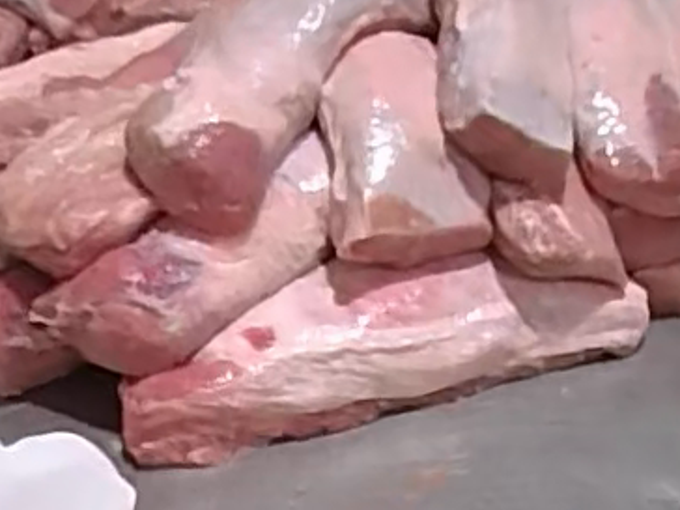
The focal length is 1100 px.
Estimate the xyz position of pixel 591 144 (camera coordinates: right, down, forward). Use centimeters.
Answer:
(21.3, -9.3, 93.4)

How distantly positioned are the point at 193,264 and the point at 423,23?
1.167ft

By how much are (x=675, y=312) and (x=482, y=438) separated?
0.251 metres

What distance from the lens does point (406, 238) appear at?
862 millimetres

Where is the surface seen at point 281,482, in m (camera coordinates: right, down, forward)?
(-0.042, 0.164, 0.787)

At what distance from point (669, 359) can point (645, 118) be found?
207 millimetres

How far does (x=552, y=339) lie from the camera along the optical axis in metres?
0.899

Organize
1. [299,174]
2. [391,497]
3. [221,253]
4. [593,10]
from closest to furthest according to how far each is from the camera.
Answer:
[391,497]
[221,253]
[299,174]
[593,10]

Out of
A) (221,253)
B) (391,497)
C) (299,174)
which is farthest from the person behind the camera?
(299,174)

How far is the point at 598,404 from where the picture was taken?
877mm

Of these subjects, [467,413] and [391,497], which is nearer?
[391,497]

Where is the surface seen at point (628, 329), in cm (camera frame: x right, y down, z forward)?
(23.9, 6.2, 91.1)

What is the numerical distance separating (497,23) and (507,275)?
235mm

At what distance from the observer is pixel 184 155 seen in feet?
2.731

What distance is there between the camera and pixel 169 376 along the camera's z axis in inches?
32.01

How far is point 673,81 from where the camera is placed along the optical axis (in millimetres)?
1006

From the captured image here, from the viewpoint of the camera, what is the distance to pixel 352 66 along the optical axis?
3.209 feet

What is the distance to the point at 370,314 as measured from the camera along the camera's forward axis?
2.832ft

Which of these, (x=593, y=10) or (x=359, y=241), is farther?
(x=593, y=10)

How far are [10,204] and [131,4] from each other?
94.4 cm

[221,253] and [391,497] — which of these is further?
[221,253]

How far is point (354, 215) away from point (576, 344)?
0.218m

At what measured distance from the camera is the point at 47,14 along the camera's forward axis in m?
1.579
